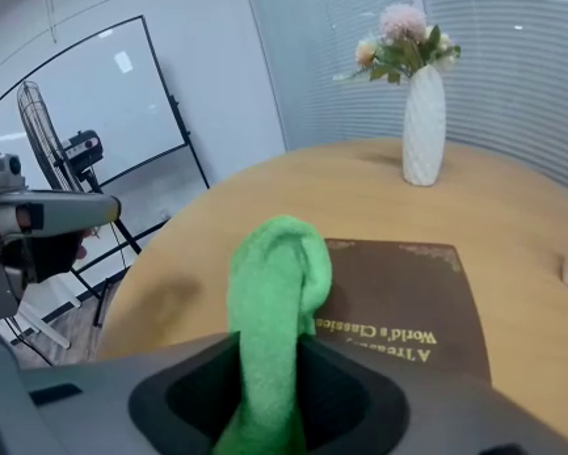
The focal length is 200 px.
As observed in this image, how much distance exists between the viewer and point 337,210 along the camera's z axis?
0.31 meters

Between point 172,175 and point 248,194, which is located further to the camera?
point 172,175

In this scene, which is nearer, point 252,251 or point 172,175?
point 252,251

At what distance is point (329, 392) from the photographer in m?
0.06

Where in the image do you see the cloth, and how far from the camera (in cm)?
(274, 291), 9.6 cm

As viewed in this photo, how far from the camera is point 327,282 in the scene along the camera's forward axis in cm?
10.8

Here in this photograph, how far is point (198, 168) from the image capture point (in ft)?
4.11

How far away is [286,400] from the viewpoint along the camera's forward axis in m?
0.08

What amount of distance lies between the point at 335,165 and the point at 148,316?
483 mm

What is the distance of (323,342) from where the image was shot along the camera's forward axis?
8.3 cm

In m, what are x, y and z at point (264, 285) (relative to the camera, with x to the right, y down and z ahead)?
(-0.010, 0.029, 0.097)

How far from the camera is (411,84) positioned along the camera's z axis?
24.9 cm

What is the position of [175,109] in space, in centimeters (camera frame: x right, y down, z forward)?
(-65.5, -73.1, 101.8)

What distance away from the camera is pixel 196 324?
189 mm

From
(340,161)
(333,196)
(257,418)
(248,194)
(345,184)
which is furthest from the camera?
(340,161)

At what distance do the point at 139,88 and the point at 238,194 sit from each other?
45.30 inches

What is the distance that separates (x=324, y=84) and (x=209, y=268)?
41.75 inches

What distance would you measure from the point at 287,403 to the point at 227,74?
1671mm
